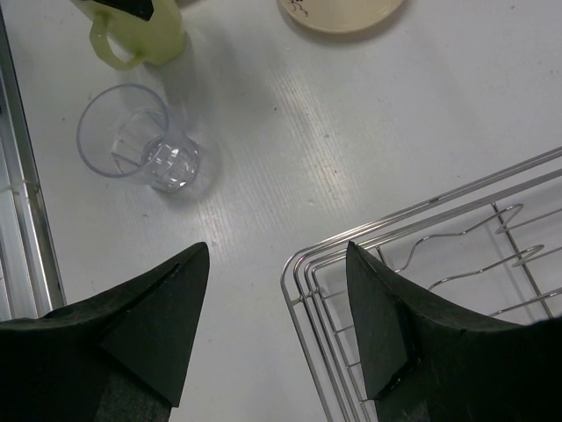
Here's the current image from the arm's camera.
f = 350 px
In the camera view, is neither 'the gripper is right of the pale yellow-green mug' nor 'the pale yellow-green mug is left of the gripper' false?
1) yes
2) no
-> 1) yes
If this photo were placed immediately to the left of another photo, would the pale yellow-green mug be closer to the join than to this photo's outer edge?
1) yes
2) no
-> 2) no
